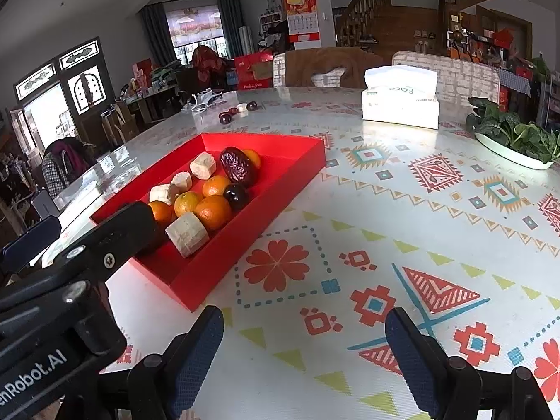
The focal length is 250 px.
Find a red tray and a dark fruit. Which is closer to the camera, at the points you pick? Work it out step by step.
Red tray: pixel (283, 153), depth ≈ 32.5 cm
Dark fruit: pixel (241, 171), depth ≈ 26.4 cm
Compare the depths: 26.4 < 32.5
Closer to the camera: dark fruit
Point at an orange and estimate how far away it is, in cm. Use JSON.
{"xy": [214, 211], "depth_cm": 21.8}
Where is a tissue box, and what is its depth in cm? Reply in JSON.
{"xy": [386, 104], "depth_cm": 37.2}
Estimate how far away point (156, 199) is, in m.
0.271
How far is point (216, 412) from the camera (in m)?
0.122
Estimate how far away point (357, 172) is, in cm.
28.6
